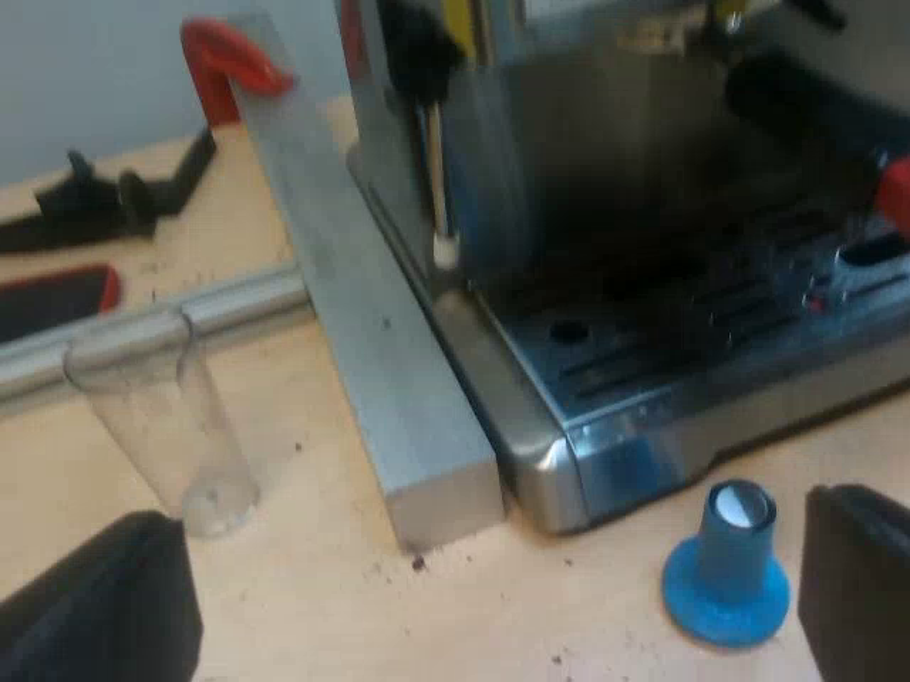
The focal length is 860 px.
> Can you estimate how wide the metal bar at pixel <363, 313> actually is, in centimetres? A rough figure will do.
5 cm
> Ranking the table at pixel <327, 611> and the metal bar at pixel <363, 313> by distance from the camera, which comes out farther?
the metal bar
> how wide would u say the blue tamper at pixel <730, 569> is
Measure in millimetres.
48 mm
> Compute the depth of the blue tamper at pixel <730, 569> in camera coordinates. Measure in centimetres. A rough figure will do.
33 cm
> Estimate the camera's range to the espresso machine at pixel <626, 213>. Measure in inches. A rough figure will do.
18 in
